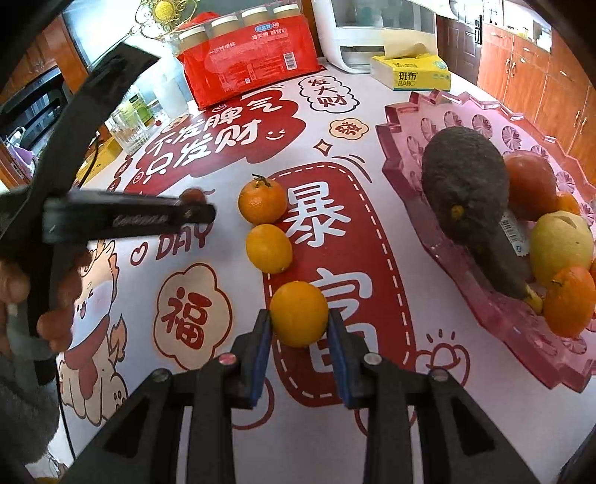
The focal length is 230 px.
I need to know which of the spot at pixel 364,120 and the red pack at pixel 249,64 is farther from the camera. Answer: The red pack at pixel 249,64
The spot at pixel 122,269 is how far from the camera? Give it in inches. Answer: Approx. 8.1 in
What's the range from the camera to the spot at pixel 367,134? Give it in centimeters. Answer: Approx. 23.2 cm
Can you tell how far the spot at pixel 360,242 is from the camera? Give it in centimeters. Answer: Approx. 16.6 cm
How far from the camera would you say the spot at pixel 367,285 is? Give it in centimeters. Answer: Approx. 14.9 cm
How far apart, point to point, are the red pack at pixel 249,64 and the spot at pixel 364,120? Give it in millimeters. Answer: Approx. 289 mm
